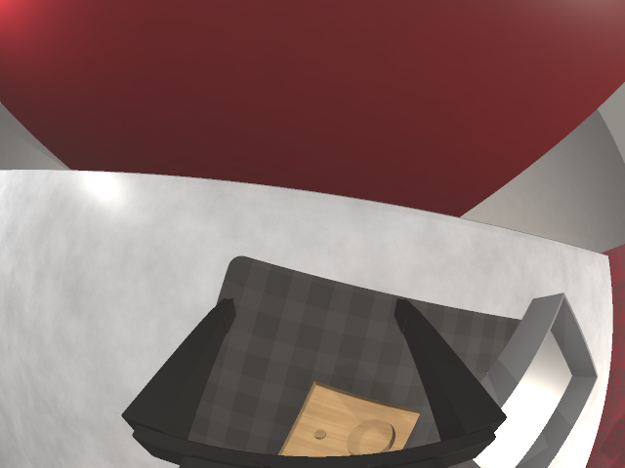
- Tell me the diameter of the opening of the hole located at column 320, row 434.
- 0.9 centimeters.
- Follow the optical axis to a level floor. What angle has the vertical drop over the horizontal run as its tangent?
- 71°.
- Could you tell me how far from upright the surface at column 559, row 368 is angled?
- 90°.
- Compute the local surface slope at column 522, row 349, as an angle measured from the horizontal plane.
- 90°.
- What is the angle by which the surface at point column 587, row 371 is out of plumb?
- 0°.
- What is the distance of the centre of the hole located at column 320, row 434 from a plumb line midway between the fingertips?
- 10.0 centimeters.
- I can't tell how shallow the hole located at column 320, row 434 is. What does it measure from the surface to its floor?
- 0.4 centimeters.
